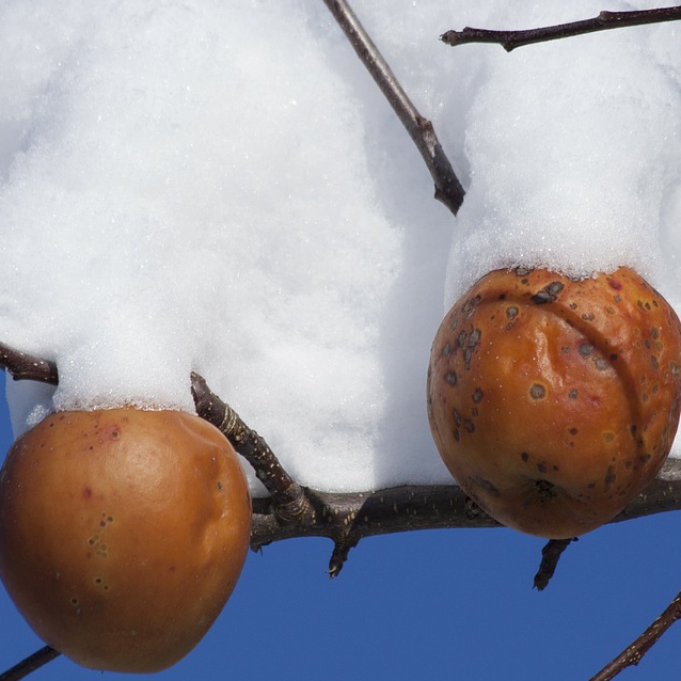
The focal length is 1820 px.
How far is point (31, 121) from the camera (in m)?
0.469
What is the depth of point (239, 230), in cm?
46.6
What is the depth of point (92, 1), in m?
0.481
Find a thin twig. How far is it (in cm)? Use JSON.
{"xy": [659, 627], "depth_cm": 41.8}
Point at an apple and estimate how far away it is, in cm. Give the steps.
Pixel: (555, 395)
Opposite edges: (495, 516), (620, 270)
Span in the image = √((620 − 495)² + (516 − 270)²) = 276 px
Real span ≈ 6.1 cm
Distance from the camera = focal length × real span ÷ span in the image = 1820 × 6.1 ÷ 276 = 40.2 cm
